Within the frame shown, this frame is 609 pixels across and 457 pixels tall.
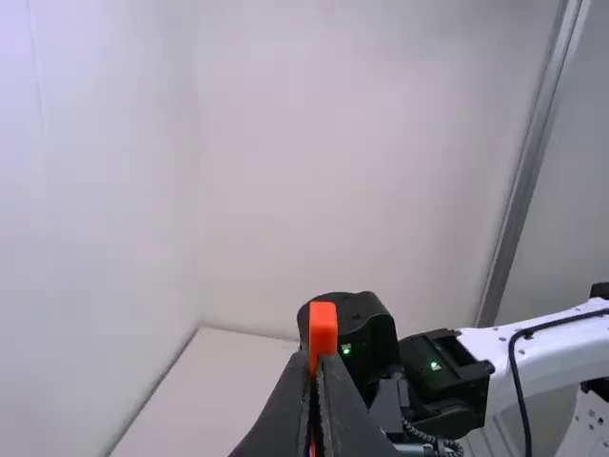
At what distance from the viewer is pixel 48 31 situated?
0.488 meters

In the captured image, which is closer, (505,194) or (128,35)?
(128,35)

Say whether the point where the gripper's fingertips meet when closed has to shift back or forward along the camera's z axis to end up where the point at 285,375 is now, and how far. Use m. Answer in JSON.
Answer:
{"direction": "back", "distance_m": 0.019}

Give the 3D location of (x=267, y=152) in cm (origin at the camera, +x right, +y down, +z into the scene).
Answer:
(-11.2, -19.8, 92.8)

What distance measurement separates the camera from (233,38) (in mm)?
850

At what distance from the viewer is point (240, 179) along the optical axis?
959mm

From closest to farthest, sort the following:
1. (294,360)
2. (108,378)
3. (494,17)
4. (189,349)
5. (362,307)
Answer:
(294,360), (362,307), (108,378), (494,17), (189,349)

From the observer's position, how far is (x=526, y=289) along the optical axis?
3.120 ft

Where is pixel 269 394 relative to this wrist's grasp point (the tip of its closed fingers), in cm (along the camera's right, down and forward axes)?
(-10.3, 35.2, 78.5)

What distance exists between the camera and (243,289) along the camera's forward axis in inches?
41.94

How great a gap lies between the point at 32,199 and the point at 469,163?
0.847 meters

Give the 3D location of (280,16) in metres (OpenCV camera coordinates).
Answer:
(-0.073, -0.481, 0.824)

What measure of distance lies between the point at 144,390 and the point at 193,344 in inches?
8.25

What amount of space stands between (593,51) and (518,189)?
309mm

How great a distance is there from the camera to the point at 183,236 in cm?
94.7

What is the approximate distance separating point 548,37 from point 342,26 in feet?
1.430

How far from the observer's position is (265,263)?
40.52 inches

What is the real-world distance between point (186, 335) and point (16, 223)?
0.638 metres

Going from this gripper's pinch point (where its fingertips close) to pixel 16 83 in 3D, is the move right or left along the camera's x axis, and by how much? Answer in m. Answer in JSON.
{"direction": "left", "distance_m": 0.363}

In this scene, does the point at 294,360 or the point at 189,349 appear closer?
the point at 294,360

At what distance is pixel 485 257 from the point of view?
0.947 m

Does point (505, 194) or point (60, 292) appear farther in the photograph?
point (505, 194)

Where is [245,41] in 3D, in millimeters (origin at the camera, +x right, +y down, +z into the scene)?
(-156, -438, 849)

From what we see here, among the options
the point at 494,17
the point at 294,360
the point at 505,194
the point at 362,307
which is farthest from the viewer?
the point at 505,194

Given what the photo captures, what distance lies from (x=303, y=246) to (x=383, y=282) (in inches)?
9.33

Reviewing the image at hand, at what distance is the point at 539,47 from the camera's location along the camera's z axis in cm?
78.2

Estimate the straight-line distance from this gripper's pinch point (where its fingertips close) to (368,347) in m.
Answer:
0.194
